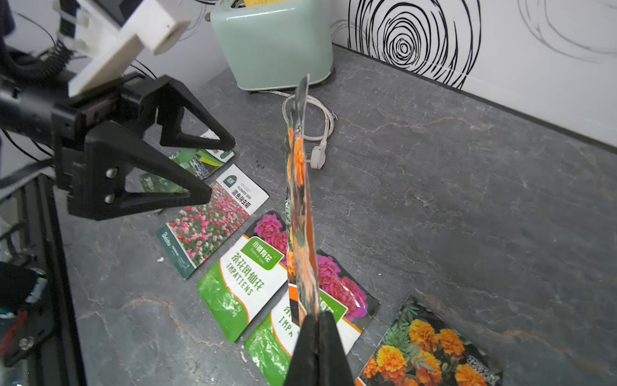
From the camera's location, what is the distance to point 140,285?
39.8 centimetres

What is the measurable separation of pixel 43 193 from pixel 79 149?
0.58 meters

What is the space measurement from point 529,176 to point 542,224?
0.07 meters

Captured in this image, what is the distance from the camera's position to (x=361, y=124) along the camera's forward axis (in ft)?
1.52

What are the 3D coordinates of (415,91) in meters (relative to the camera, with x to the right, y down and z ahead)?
(0.213, -0.188, 0.477)

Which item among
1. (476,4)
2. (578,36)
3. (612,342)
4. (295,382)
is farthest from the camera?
(476,4)

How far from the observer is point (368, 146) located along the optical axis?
435mm

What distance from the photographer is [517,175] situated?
0.35m

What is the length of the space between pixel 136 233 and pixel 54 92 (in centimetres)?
33.1

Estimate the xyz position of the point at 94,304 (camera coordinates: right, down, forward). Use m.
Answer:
(-0.326, 0.159, 0.399)

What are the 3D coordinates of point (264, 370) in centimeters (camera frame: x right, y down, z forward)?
(-5.0, 19.2, 29.9)

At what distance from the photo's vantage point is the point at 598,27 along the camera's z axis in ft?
0.98

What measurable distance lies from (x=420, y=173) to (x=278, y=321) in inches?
11.31

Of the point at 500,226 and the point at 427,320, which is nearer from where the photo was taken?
the point at 427,320

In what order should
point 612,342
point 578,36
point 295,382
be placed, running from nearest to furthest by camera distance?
1. point 295,382
2. point 612,342
3. point 578,36

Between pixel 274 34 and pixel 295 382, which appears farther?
pixel 274 34

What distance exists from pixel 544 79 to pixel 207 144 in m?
0.51

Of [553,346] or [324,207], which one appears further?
[324,207]

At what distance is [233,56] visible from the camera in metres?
0.51

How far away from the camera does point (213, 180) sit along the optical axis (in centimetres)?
47.4

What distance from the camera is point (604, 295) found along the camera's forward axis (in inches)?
10.18

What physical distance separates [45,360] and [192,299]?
0.700 feet

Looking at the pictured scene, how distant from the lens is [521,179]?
34.2cm
